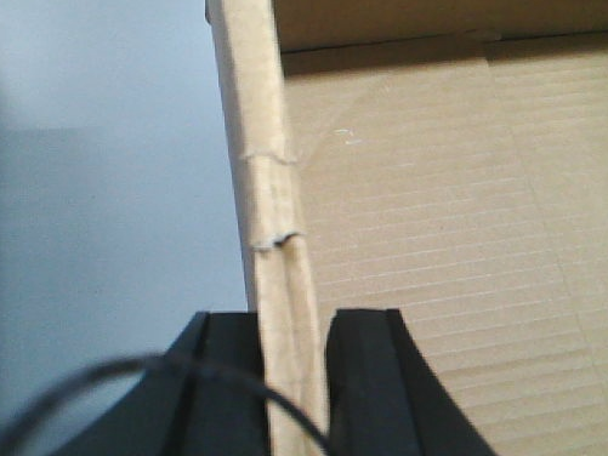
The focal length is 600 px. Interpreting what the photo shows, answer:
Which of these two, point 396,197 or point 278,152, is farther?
point 396,197

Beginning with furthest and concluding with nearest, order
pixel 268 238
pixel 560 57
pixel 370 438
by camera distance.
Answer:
pixel 560 57
pixel 268 238
pixel 370 438

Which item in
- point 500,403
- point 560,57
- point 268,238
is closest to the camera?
point 268,238

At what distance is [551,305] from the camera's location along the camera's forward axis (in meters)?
0.30

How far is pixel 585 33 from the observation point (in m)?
0.36

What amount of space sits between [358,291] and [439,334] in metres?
0.04

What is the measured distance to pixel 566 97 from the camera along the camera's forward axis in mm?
339

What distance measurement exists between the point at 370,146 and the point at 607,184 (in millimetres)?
123

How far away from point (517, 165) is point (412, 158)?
0.180 feet

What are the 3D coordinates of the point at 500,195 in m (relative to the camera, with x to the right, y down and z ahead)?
(0.099, -0.016, 0.308)

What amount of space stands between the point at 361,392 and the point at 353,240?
0.765 ft

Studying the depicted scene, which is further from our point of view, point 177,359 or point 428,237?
point 428,237

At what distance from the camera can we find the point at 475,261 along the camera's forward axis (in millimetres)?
302

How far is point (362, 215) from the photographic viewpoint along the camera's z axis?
12.52 inches

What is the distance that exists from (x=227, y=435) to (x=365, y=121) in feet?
0.84

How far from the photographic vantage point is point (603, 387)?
0.31m

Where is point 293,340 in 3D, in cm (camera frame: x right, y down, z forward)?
(-0.2, 1.7, 9.6)

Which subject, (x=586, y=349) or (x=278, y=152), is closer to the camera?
(x=278, y=152)

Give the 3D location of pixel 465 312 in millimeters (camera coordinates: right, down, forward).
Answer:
(76, 40, 294)

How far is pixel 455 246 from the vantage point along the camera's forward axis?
30.5cm

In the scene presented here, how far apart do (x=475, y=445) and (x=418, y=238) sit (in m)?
0.24

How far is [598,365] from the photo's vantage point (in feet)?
1.03

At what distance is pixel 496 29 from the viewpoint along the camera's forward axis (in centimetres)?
33.8
